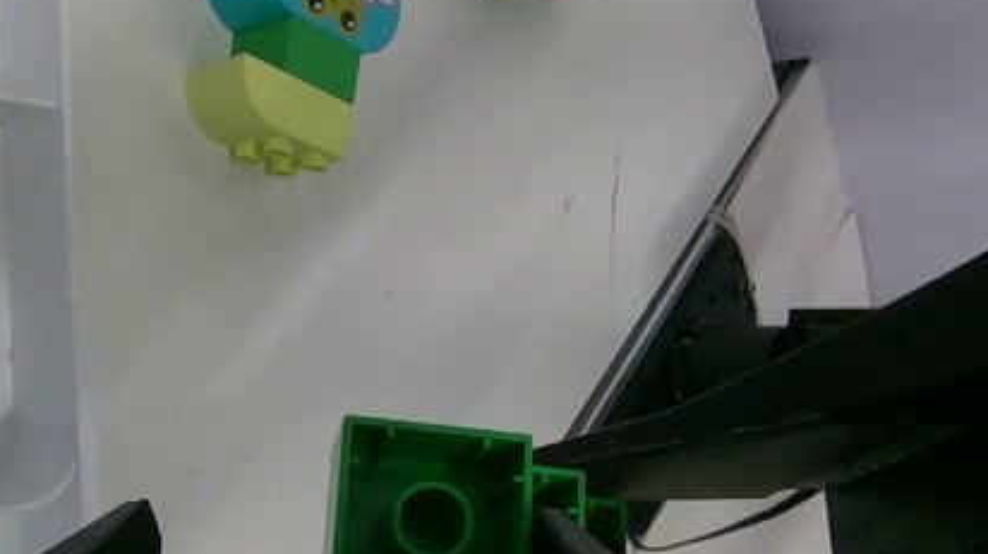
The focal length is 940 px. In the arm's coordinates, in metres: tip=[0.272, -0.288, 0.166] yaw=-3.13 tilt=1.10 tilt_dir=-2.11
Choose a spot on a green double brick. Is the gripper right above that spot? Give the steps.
Green double brick: at (430, 531)
Where the gripper would land: (338, 522)
Error right in the picture ≈ 0.013 m
Error up in the picture ≈ -0.002 m
Picture right, in the arm's axes = (cos(yaw), sin(yaw)) = (cos(-3.13), sin(-3.13)) = (-1.000, -0.012)
Picture up, in the arm's axes = (-sin(yaw), cos(yaw)) = (0.012, -1.000)
Move = error right × picture right + error up × picture up = 0.013 × (-1.000, -0.012) + (-0.002) × (0.012, -1.000) = (-0.013, 0.002) m
Target = tip + move = (0.272, -0.288) + (-0.013, 0.002) = (0.259, -0.286) m
Distance to move = √((-0.013)² + 0.002²) = 0.013 m
Lined up (within 0.02 m)? 0.013 < 0.02, so yes
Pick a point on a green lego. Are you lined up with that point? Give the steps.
Green lego: at (291, 44)
Where the gripper would land: (338, 522)
Error right in the picture ≈ 0.093 m, after correcting for the viewing angle (in raw pixels, the point is left of the landing spot)
Error up in the picture ≈ 0.132 m
Picture right, in the arm's axes = (cos(yaw), sin(yaw)) = (cos(-3.13), sin(-3.13)) = (-1.000, -0.012)
Picture up, in the arm's axes = (-sin(yaw), cos(yaw)) = (0.012, -1.000)
Move = error right × picture right + error up × picture up = 0.093 × (-1.000, -0.012) + 0.132 × (0.012, -1.000) = (-0.091, -0.133) m
Target = tip + move = (0.272, -0.288) + (-0.091, -0.133) = (0.181, -0.421) m
Distance to move = √((-0.091)² + (-0.133)²) = 0.161 m
Lined up (within 0.02 m)? 0.161 ≥ 0.02, so no
